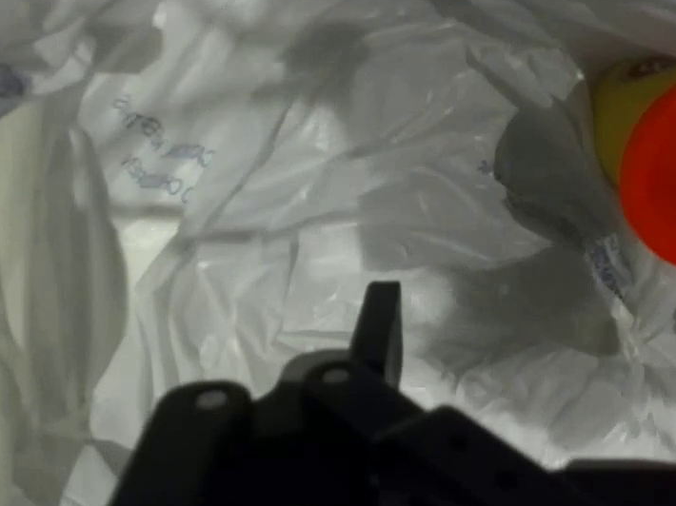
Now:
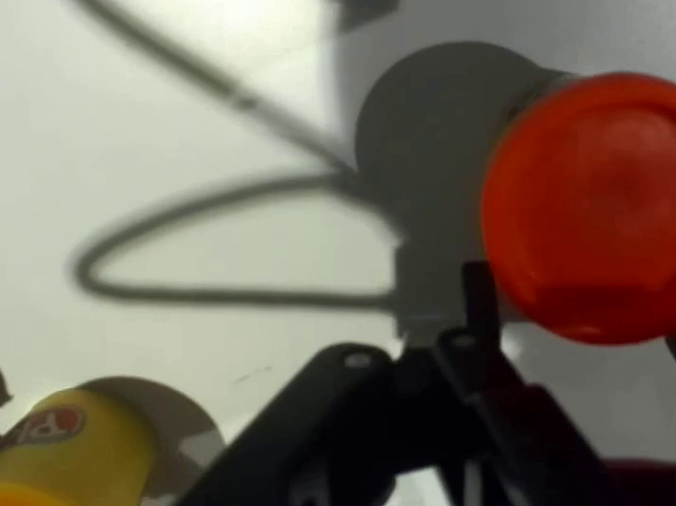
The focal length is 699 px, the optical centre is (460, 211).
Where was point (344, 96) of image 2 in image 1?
out of view
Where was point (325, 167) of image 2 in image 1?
out of view
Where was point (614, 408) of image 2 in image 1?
out of view
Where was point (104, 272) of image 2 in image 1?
out of view
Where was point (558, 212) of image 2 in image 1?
moved
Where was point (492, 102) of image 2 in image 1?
out of view
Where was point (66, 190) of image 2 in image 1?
out of view
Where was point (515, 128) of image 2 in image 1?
moved
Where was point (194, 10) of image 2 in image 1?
out of view
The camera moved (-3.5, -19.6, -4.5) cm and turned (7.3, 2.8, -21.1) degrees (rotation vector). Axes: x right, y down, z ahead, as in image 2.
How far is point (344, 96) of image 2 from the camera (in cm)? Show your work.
In image 1: out of view, so can't triangulate
Depth: about 17.1 cm
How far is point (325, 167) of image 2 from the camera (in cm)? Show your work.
In image 1: out of view, so can't triangulate
Depth: about 17.6 cm
